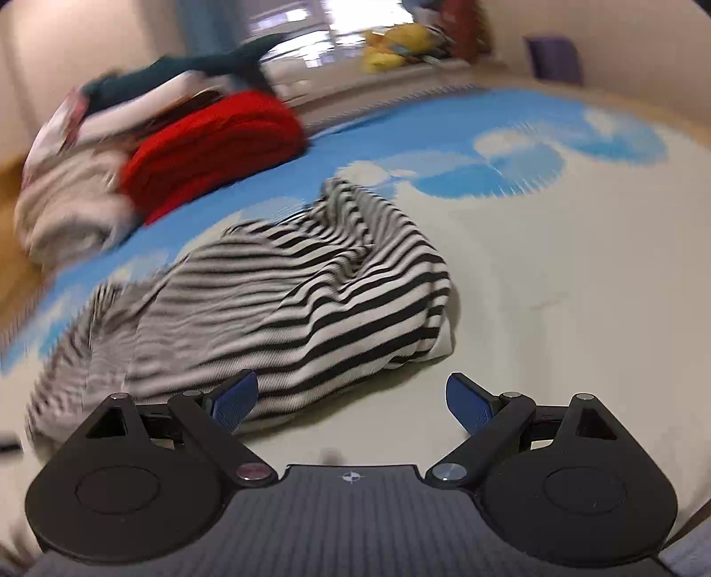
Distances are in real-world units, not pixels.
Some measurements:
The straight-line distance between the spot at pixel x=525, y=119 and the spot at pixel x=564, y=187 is 41.0 cm.
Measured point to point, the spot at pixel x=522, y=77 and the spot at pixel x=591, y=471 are 158.0 cm apart.
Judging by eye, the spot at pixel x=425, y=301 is 24.1 cm from the camera.
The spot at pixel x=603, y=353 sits 18.6 cm from the camera.
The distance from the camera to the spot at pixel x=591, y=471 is 4.7 cm.
